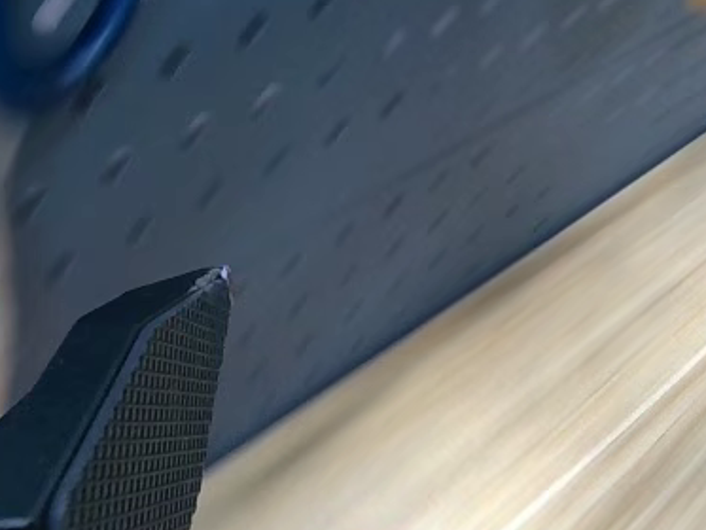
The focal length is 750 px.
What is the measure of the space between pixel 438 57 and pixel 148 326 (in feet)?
0.585

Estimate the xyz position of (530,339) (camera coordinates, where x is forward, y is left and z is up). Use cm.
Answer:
(35.7, -8.6, -3.6)

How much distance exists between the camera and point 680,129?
1.402 feet

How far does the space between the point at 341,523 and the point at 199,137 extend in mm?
181

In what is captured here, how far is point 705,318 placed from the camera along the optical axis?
35.5cm

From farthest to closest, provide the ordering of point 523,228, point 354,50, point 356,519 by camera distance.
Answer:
1. point 523,228
2. point 356,519
3. point 354,50

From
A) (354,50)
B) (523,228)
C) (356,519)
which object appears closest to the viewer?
(354,50)

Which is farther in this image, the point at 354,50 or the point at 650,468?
the point at 650,468

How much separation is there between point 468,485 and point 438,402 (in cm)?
4.2

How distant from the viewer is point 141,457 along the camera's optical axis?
7.5 centimetres

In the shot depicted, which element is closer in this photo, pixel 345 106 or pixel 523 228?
pixel 345 106

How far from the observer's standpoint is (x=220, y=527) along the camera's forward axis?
1.010ft

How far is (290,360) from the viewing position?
31.4 cm

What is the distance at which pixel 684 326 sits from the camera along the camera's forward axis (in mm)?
354

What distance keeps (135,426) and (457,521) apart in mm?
251

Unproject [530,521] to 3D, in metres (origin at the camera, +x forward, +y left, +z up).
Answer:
(0.299, -0.071, -0.103)

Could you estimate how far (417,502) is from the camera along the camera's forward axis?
308 millimetres

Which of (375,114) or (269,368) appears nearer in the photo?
(375,114)

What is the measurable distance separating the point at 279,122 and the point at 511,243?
0.662 feet

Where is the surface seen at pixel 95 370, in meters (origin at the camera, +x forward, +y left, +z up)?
(0.074, 0.024, -0.010)

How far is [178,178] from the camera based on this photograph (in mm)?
194

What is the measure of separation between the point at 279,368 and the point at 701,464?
182 mm

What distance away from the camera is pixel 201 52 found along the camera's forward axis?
173 mm
